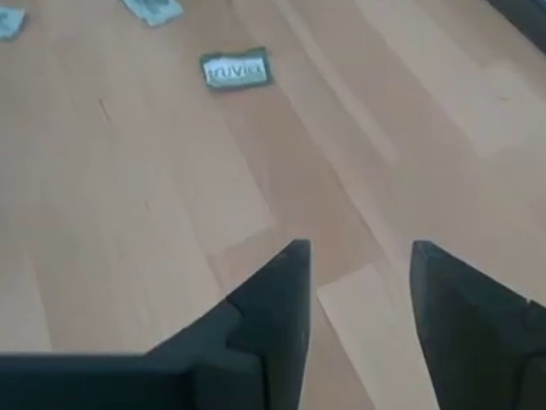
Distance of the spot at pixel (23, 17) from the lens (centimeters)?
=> 39.2 cm.
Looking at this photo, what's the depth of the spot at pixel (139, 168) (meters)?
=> 0.305 m.
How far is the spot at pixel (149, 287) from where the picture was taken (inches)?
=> 10.3 in.
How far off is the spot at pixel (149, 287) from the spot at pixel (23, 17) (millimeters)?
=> 272 mm.
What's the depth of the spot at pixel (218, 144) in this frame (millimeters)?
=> 308 mm.
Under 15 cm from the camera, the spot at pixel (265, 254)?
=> No.
